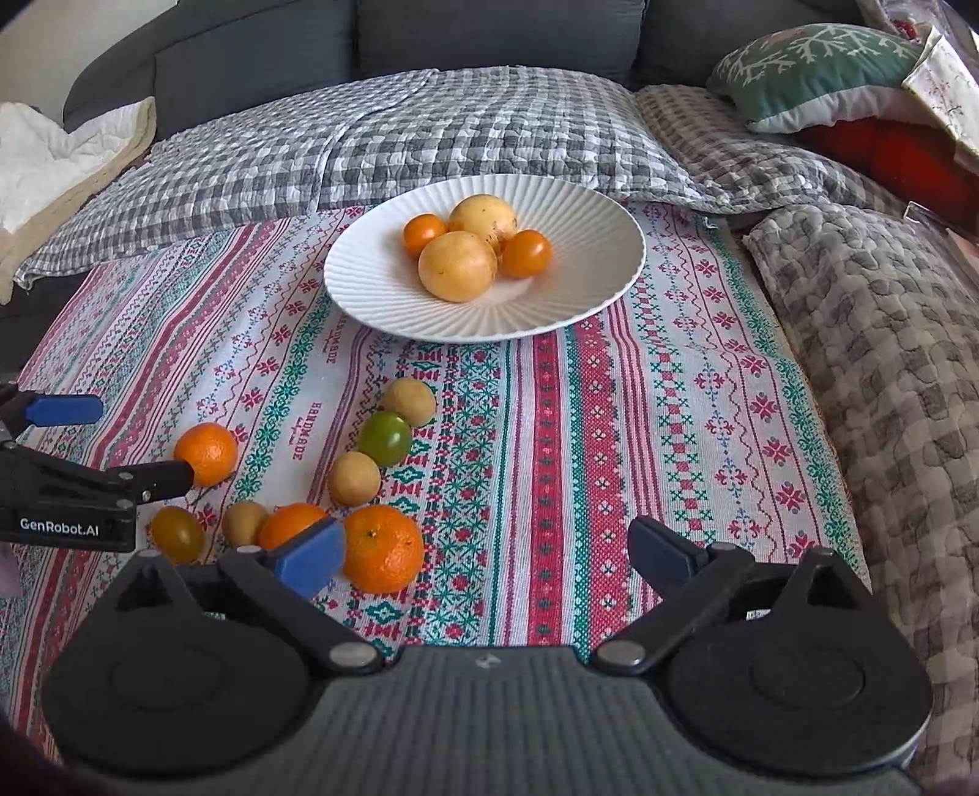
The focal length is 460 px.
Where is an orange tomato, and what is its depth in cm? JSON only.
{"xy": [528, 250], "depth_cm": 28.9}
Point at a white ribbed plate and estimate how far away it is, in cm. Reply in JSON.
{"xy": [599, 244], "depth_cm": 28.8}
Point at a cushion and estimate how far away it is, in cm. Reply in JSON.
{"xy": [593, 37], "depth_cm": 58.4}
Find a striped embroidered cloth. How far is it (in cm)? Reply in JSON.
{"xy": [671, 407], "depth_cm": 22.8}
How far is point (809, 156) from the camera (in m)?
0.302
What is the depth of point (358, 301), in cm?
25.8
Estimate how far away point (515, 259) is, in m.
0.293
